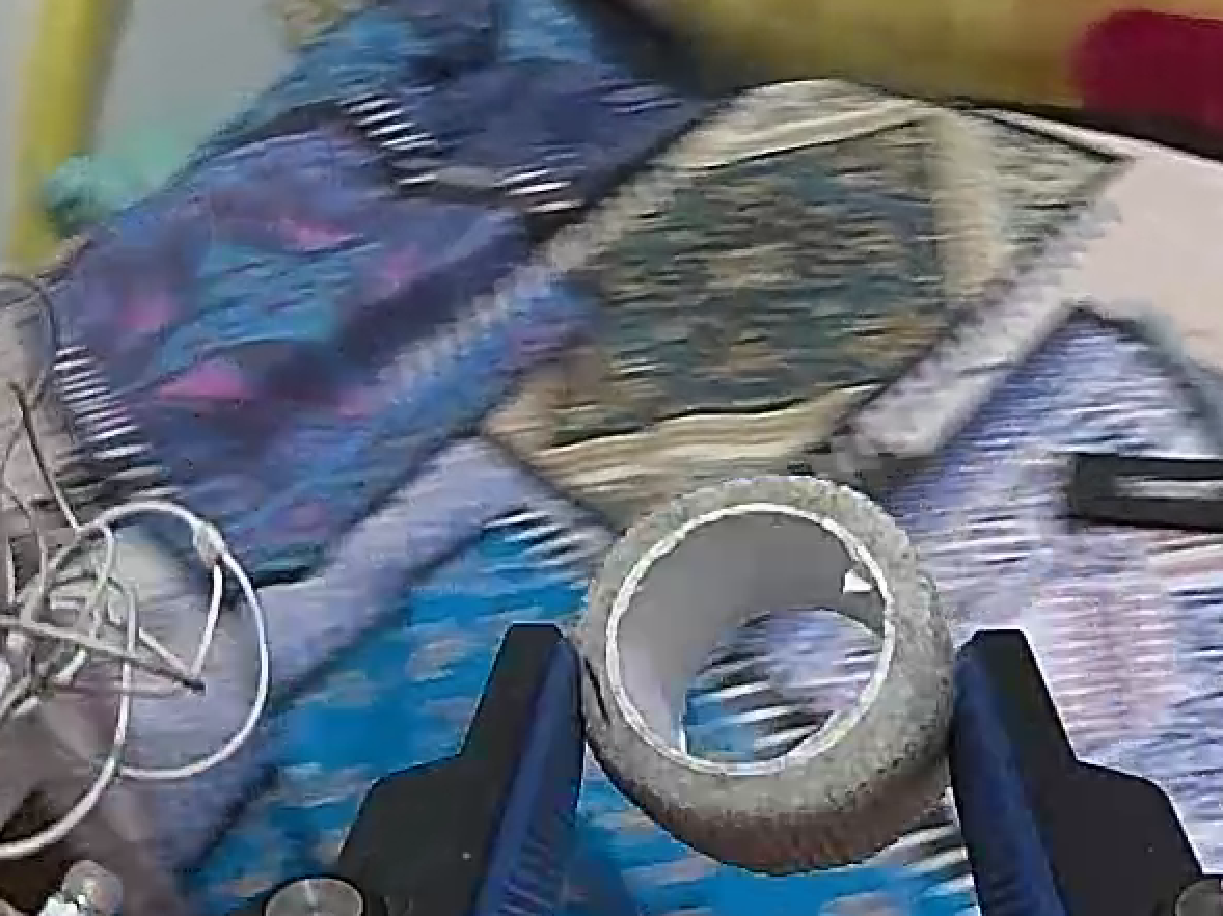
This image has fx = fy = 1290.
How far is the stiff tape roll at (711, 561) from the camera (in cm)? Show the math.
Physical span ≈ 3.9 cm
Edges: (747, 477), (788, 872)
Span in pixels = √((788 − 747)² + (872 − 477)²) = 397 px
Depth = focal length × physical span ÷ span in pixels = 1290 × 3.9 ÷ 397 = 12.7 cm
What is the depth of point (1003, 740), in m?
0.102
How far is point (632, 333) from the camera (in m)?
0.495
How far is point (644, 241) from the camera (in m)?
0.537
